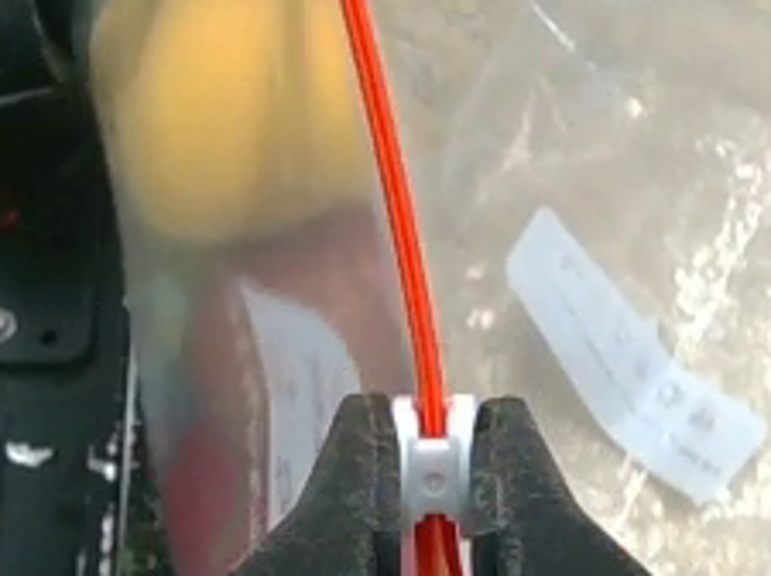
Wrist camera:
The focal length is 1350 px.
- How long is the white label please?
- 11.4cm
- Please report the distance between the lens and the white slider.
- 12.4cm
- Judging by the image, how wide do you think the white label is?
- 3.8cm
